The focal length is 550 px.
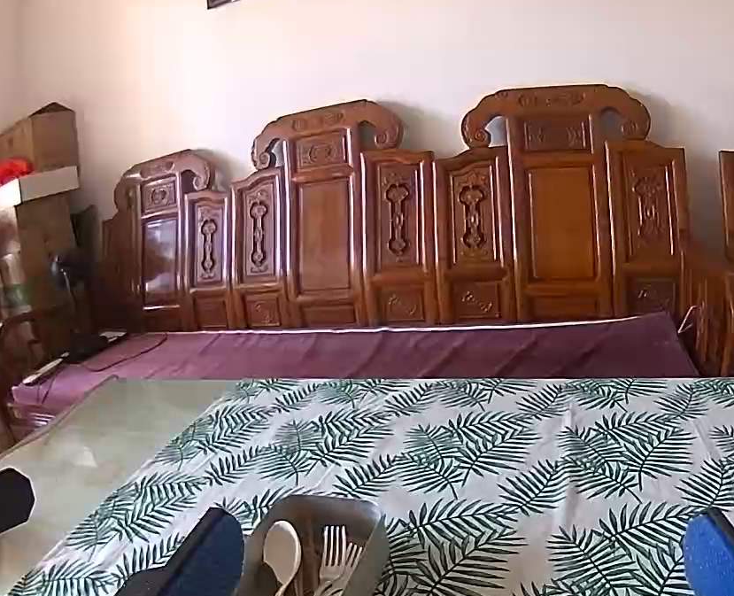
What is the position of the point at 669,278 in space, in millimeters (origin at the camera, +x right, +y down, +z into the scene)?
(784, -68, 1272)

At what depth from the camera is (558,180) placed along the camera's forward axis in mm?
1387

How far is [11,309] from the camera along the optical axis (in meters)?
1.814

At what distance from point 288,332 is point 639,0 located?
4.672ft

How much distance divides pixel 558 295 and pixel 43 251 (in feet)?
6.204

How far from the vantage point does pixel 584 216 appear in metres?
1.361

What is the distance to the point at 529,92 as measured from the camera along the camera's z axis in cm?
138.5

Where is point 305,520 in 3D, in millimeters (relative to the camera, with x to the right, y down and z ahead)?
(-71, 230, 539)

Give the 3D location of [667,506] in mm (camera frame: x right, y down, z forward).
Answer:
(308, 215, 474)

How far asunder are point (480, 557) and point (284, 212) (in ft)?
4.627

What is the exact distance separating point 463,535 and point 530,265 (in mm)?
1033

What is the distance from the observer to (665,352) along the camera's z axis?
1078mm

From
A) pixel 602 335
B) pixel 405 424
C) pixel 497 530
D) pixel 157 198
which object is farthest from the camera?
pixel 157 198

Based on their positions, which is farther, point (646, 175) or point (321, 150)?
point (321, 150)

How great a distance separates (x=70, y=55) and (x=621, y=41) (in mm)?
2216

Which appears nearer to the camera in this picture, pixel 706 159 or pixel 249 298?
pixel 706 159

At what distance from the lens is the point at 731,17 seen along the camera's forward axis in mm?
1127

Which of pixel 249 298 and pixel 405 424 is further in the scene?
pixel 249 298

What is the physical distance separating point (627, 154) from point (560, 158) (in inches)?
7.17

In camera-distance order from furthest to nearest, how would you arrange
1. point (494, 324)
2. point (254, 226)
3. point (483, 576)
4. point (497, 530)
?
point (254, 226) > point (494, 324) > point (497, 530) > point (483, 576)

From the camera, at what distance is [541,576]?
0.431m

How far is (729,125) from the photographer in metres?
1.209

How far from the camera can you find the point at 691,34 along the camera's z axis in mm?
1192
